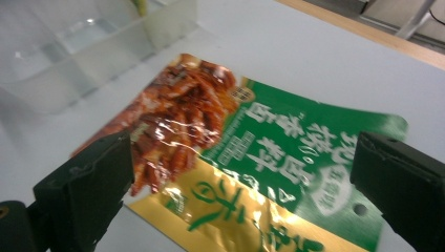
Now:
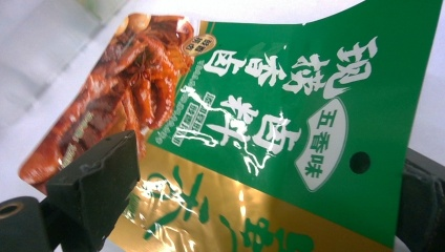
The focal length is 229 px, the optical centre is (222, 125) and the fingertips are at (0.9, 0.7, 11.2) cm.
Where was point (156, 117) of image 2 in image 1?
[206, 140]
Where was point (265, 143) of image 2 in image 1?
[288, 175]
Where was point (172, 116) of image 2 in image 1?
[219, 142]
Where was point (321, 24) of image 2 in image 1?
[330, 109]
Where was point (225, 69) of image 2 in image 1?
[261, 118]
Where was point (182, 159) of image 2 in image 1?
[226, 175]
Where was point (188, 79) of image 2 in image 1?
[233, 118]
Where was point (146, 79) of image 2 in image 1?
[198, 109]
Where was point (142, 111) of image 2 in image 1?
[194, 133]
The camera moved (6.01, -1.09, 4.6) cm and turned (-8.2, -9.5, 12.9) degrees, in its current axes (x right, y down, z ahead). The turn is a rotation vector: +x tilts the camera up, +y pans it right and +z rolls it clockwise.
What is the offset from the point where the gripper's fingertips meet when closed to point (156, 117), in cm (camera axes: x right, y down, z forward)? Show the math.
In image 1: (206, 140)
Lens distortion: small
Corrected for the turn = (206, 140) rotated by (8.2, 9.5, -12.9) degrees = (244, 106)
Parallax in x = 244 - 156 = 88 px
Pixels from centre = 244 - 222 = 22 px
Depth = (focal length · move right - pixels from centre · move ahead) / parallax = (229 · 6.01 - 22 · 4.6) / 88 = (1376.29 - 101.2) / 88 = 1275.09 / 88 = 14.5 cm
Right of the camera = (x - centre x) · depth / focal length = (156 - 222) · 14.5 / 229 = -4.2 cm
Down from the camera = (y - centre y) · depth / focal length = (117 - 125) · 14.5 / 229 = -0.5 cm
Offset = (right, down, depth) - fingertips = (-4.2, -0.5, 14.5) - (0.9, 0.7, 11.2) = (-5.1, -1.2, 3.3) cm
Between the fingers? no
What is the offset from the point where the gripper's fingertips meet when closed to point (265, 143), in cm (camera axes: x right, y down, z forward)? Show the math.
In image 1: (288, 175)
Lens distortion: small
Corrected for the turn = (288, 175) rotated by (8.2, 9.5, -12.9) degrees = (336, 123)
Parallax in x = 336 - 265 = 71 px
Pixels from centre = 336 - 222 = 114 px
Depth = (focal length · move right - pixels from centre · move ahead) / parallax = (229 · 6.01 - 114 · 4.6) / 71 = (1376.29 - 524.4) / 71 = 851.89 / 71 = 12.0 cm
Right of the camera = (x - centre x) · depth / focal length = (265 - 222) · 12.0 / 229 = 2.3 cm
Down from the camera = (y - centre y) · depth / focal length = (143 - 125) · 12.0 / 229 = 0.9 cm
Offset = (right, down, depth) - fingertips = (2.3, 0.9, 12.0) - (0.9, 0.7, 11.2) = (1.4, 0.2, 0.8) cm
Between the fingers? maybe
